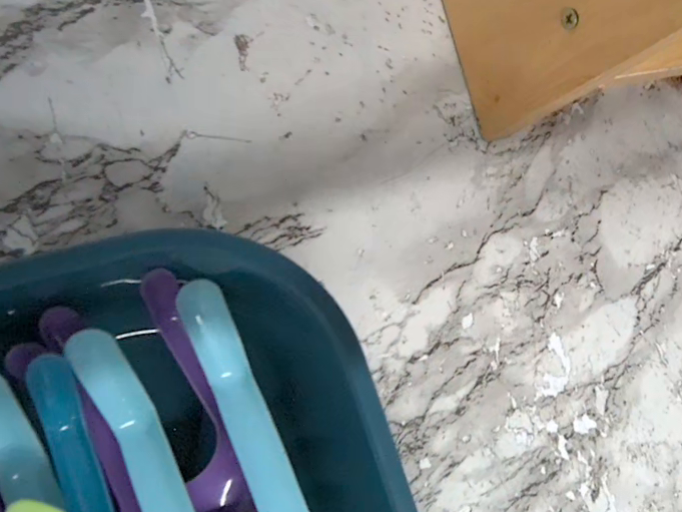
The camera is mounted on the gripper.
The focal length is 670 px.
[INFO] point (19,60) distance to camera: 25.8 centimetres
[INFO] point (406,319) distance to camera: 28.5 centimetres
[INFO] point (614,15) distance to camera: 22.9 centimetres
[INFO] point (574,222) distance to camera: 32.0 centimetres
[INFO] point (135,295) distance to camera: 21.6 centimetres
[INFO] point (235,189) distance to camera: 27.2 centimetres
